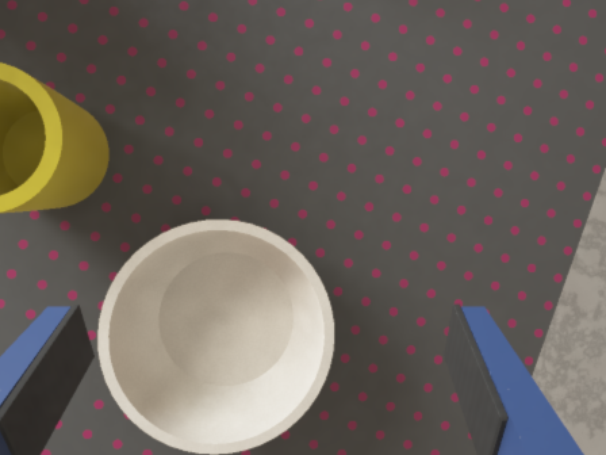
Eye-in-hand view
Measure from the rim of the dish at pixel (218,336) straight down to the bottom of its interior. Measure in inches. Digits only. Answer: 1.0
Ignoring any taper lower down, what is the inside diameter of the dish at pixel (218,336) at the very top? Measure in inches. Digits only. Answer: 3.0
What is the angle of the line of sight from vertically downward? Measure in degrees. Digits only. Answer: 4
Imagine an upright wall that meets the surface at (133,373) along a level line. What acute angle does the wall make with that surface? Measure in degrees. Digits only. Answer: 15
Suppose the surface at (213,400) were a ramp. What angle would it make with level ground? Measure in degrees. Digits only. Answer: 53
